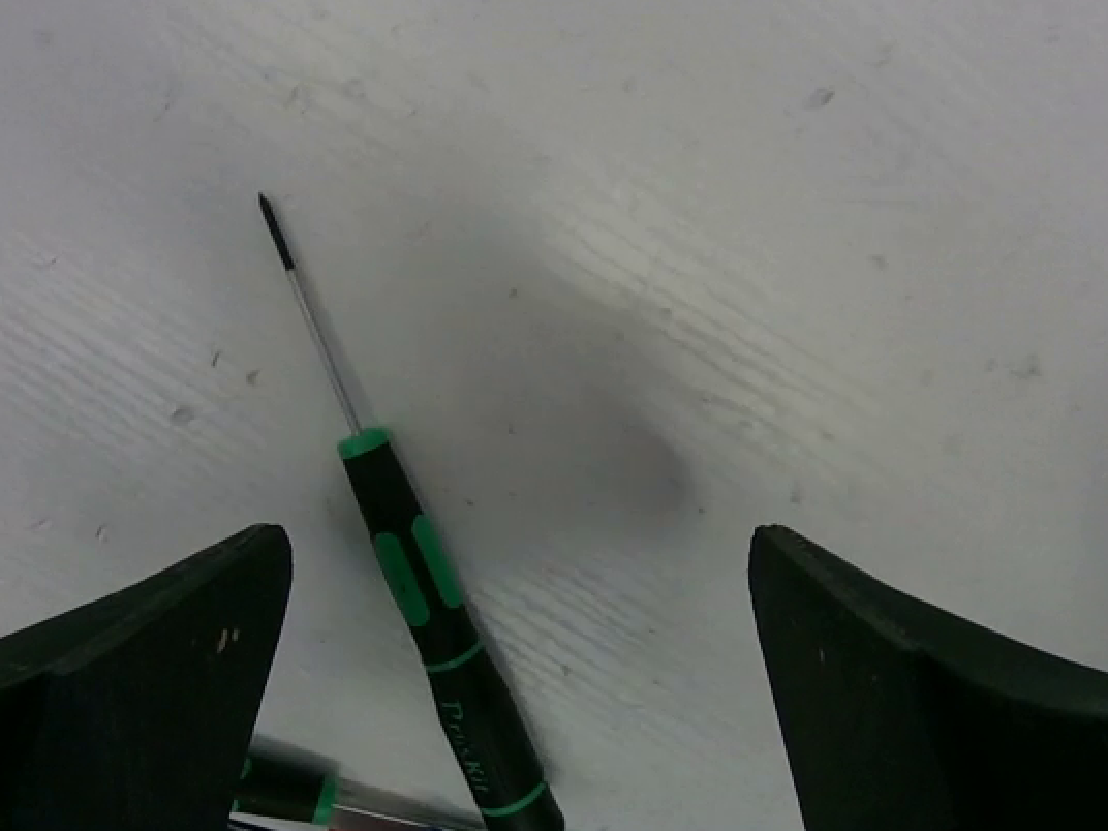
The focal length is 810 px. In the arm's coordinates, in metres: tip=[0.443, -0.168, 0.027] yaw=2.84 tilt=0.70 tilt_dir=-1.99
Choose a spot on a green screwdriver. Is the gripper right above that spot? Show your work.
Green screwdriver: at (435, 621)
Going straight down, the gripper lands at: (510, 513)
Error right in the picture ≈ -0.017 m
Error up in the picture ≈ -0.020 m
Picture right, in the arm's axes = (cos(yaw), sin(yaw)) = (cos(2.84), sin(2.84)) = (-0.955, 0.297)
Picture up, in the arm's axes = (-sin(yaw), cos(yaw)) = (-0.297, -0.955)
Move = error right · picture right + error up · picture up = -0.017 · (-0.955, 0.297) + (-0.020) · (-0.297, -0.955) = (0.022, 0.014) m
Target = tip + move = (0.443, -0.168) + (0.022, 0.014) = (0.465, -0.154) m
Length of the move = √(0.022² + 0.014²) = 0.026 m
Lined up (within 0.02 m)? 0.026 ≥ 0.02, so no
